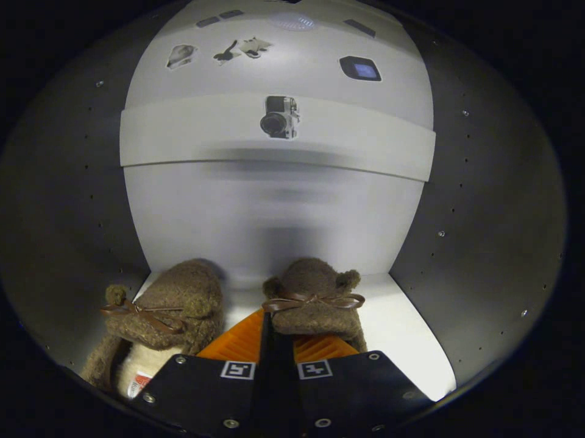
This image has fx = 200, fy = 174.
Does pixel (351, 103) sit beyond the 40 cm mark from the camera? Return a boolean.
False
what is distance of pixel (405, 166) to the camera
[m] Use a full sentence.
In this image, the depth of pixel (405, 166) is roughly 0.183 m.
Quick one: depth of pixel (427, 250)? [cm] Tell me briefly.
Pixel (427, 250) lies at roughly 19.3 cm from the camera.
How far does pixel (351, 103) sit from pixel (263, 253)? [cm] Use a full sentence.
Measured in 3D, the distance from pixel (263, 253) to pixel (351, 103) is 19.8 cm.
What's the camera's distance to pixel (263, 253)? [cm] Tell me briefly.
From the lens, pixel (263, 253) is about 20.9 cm away.
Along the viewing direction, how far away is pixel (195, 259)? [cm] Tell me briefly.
The camera is separated from pixel (195, 259) by 19.6 cm.
